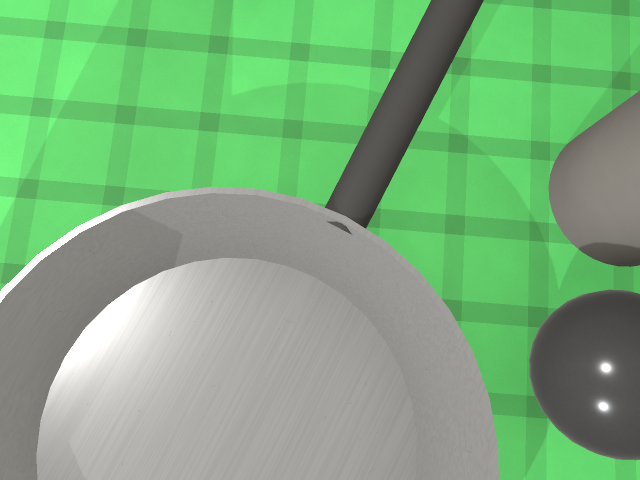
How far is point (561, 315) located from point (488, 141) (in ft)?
0.351

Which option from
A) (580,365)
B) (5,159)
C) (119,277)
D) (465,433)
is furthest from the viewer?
(5,159)

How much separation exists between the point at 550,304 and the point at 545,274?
0.052 ft

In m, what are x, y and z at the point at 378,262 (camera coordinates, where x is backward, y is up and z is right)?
(-0.261, -0.010, 0.027)

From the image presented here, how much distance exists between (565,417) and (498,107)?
0.167 meters

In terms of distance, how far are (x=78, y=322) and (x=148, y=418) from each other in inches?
2.32

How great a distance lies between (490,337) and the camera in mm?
294

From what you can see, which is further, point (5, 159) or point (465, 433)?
point (5, 159)

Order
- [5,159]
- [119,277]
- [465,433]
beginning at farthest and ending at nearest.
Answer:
1. [5,159]
2. [119,277]
3. [465,433]

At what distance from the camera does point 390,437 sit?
280 mm

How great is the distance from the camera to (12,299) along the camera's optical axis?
24.9 centimetres

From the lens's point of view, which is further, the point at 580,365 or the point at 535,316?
the point at 535,316

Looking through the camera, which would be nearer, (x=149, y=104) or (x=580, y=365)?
(x=580, y=365)

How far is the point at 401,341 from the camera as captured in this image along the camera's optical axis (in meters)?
0.278

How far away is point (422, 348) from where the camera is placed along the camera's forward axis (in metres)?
0.268

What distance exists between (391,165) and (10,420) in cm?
21.3

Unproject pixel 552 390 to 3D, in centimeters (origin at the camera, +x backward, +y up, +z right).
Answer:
(-24.3, -6.5, 10.0)

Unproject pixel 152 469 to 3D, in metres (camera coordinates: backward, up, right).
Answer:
(-0.274, -0.112, -0.081)

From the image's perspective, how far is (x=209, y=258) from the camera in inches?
11.47

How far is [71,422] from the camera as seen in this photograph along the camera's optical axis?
0.277m

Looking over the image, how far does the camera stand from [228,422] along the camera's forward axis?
27.9 cm

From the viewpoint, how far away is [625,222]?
25.1 cm

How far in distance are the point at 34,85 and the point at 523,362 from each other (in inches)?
11.86
